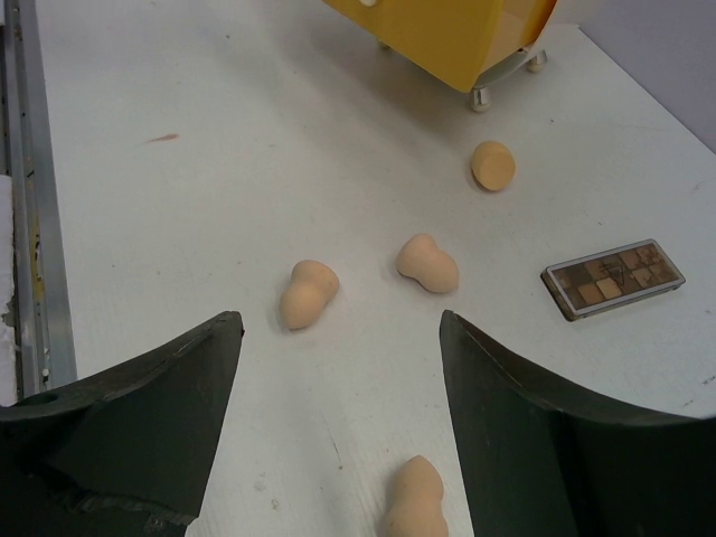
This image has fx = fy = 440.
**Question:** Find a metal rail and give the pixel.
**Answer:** [28, 201]

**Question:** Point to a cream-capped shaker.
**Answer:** no cream-capped shaker in view

